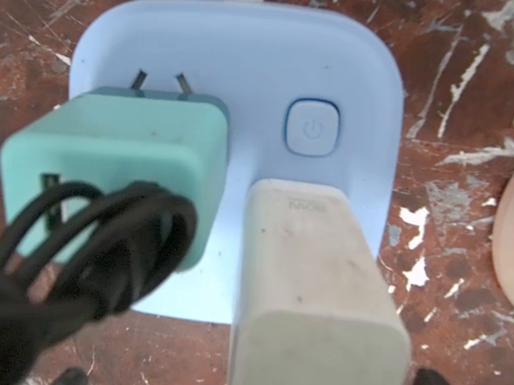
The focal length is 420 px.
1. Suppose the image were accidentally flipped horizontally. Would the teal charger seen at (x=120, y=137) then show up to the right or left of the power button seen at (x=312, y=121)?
right
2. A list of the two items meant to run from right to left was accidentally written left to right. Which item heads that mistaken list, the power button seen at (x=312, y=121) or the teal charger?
the teal charger
